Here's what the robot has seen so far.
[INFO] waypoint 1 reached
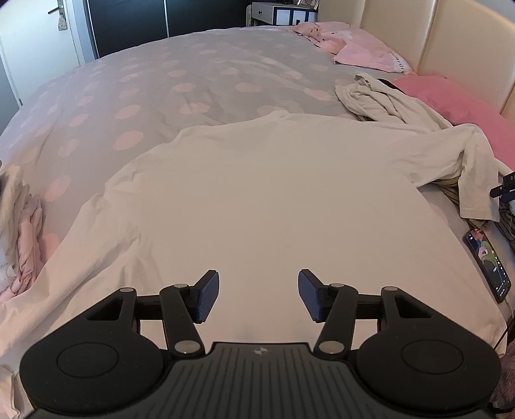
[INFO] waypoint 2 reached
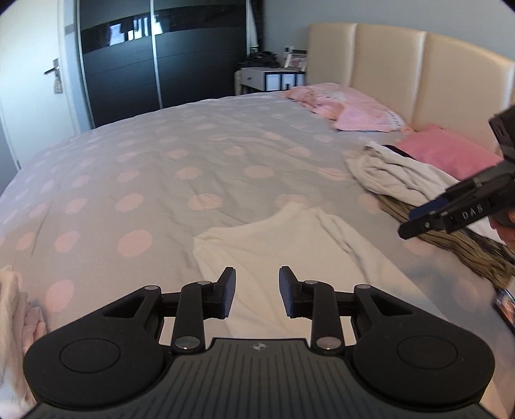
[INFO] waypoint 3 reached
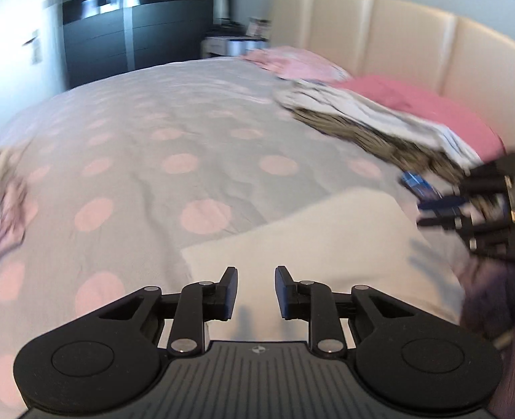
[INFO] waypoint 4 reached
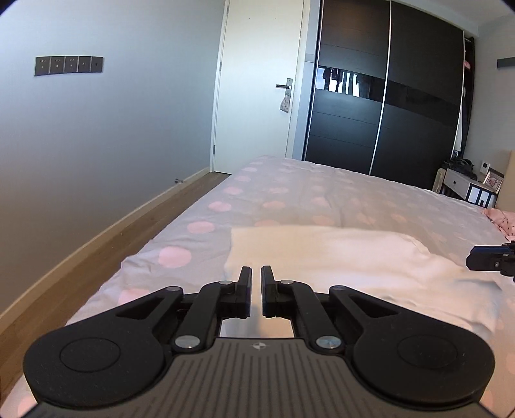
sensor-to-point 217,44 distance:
198.2 cm.
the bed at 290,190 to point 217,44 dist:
201.1 cm.
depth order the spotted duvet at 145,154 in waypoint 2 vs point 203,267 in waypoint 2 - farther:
The spotted duvet at 145,154 in waypoint 2.
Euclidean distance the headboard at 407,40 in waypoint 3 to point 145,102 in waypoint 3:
114.5 cm.
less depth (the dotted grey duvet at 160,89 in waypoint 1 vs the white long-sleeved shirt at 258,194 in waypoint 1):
The white long-sleeved shirt.
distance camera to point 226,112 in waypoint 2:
107.0 cm.
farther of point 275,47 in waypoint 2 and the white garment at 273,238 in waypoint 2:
Point 275,47 in waypoint 2.
